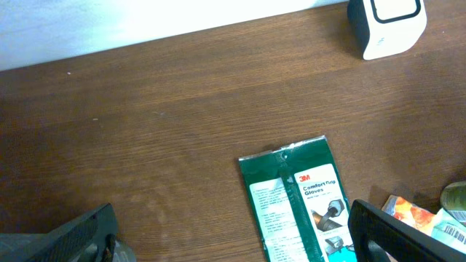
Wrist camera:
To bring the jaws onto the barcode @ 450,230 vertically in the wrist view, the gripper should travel 17.7 cm down.
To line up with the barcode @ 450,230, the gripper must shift right.
